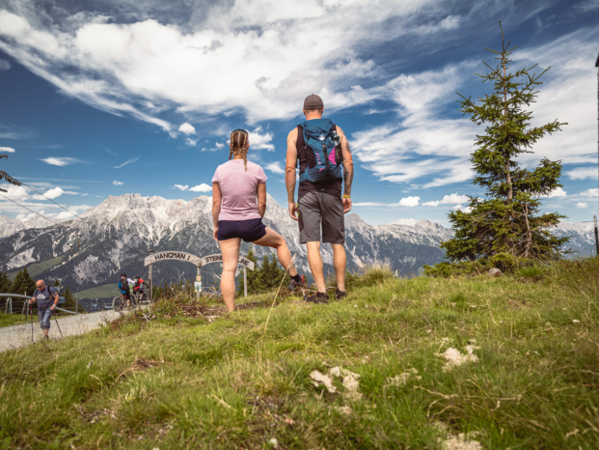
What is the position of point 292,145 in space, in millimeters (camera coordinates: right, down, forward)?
(-112, -1240, 4866)

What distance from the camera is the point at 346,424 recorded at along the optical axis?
1491mm

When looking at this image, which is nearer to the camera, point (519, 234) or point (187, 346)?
point (187, 346)

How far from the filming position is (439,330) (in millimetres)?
2904

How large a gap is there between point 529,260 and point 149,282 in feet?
73.9

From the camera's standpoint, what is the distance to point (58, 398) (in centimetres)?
204

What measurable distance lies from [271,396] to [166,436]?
21.5 inches

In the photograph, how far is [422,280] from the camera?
239 inches

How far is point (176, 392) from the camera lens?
1879mm

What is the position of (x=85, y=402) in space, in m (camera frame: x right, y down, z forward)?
(-1.50, 1.24, 2.14)

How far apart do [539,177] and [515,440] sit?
13526 millimetres

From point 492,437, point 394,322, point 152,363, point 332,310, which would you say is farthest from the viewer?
point 332,310

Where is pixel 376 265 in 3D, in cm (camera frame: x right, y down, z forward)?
(187, 98, 769)

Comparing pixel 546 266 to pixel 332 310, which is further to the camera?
pixel 546 266

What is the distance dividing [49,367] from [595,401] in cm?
400

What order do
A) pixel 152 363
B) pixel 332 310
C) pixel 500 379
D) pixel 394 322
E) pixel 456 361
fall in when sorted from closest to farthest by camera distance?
pixel 500 379, pixel 456 361, pixel 152 363, pixel 394 322, pixel 332 310

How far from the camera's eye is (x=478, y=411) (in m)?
1.49

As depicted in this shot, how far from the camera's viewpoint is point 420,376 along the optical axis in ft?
6.20

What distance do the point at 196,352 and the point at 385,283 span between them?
3977mm

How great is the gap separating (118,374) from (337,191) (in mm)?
3579

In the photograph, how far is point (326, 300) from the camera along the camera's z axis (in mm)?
4831

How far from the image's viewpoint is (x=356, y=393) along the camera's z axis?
72.2 inches
